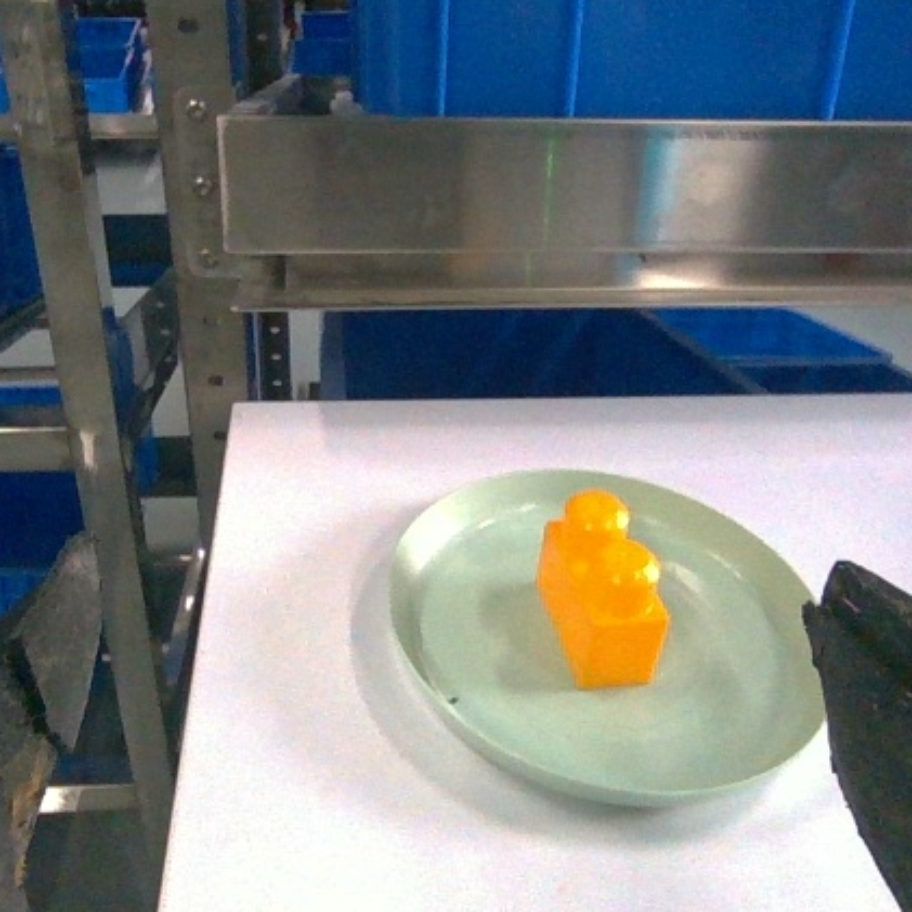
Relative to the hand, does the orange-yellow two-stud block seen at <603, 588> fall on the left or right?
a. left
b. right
b
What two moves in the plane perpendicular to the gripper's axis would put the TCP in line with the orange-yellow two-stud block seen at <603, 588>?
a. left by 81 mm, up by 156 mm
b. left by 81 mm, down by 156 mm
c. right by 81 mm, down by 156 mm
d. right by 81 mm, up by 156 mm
c
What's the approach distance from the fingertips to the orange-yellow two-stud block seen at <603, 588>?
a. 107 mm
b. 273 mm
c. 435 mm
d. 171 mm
d
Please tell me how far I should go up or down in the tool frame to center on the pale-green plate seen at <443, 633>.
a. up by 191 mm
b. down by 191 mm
b
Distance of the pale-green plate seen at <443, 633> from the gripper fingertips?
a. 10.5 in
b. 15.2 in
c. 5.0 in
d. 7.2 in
a
